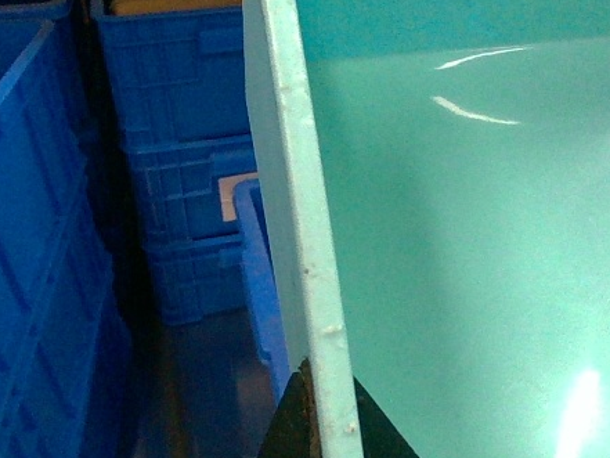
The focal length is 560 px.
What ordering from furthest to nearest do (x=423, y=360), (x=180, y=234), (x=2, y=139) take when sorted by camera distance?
(x=180, y=234), (x=2, y=139), (x=423, y=360)

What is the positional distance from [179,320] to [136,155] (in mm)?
298

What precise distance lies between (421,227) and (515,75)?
6.2 centimetres

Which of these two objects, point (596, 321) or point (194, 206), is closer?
point (596, 321)

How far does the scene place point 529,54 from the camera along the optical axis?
0.633 ft

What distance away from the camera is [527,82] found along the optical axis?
189 mm

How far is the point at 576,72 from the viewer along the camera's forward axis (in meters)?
0.194

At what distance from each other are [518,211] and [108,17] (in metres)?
0.541

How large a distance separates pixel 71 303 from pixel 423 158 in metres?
0.512

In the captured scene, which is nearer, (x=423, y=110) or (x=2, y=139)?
(x=423, y=110)

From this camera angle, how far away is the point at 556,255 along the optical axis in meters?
0.177

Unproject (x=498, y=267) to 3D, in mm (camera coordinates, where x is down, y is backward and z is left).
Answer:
(12, -172, -58)

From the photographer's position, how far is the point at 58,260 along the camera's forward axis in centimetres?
55.4

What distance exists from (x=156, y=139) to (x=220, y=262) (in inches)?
8.64

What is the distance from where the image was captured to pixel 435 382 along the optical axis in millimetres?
154

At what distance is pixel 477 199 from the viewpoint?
17.8 centimetres

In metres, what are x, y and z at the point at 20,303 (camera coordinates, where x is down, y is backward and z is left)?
(0.063, -0.459, 0.241)

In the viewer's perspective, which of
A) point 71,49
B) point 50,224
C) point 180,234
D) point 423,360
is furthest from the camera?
point 180,234

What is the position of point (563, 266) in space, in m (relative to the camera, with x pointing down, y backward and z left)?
(0.012, -0.176, -0.079)

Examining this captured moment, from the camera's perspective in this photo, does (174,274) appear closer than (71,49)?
No

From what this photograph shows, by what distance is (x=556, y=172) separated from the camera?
18.6 cm

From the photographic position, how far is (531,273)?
6.81 inches

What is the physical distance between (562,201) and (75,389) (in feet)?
1.783
